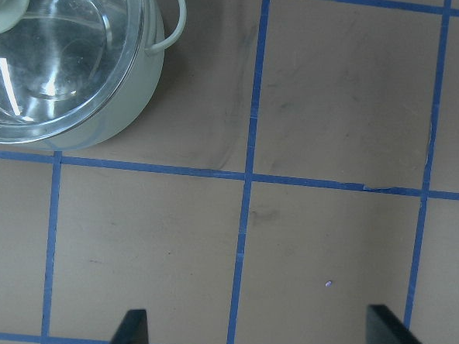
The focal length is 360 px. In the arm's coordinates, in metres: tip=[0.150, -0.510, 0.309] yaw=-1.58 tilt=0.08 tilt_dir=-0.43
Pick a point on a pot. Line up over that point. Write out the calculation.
Pot: pixel (69, 67)
Spot straight below the gripper: (229, 223)
Error right in the image: about -0.180 m
Error up in the image: about 0.186 m
Image right, in the arm's axes = (cos(yaw), sin(yaw)) = (cos(-1.58), sin(-1.58)) = (-0.009, -1.000)
Image up, in the arm's axes = (-sin(yaw), cos(yaw)) = (1.000, -0.009)
Move = error right * image right + error up * image up = -0.180 * (-0.009, -1.000) + 0.186 * (1.000, -0.009) = (0.188, 0.178) m
New position = tip + move = (0.150, -0.510) + (0.188, 0.178) = (0.338, -0.332) m
Distance to move = sqrt(0.188^2 + 0.178^2) = 0.259 m
Lined up before the move (within 0.02 m)? 0.259 >= 0.02, so no
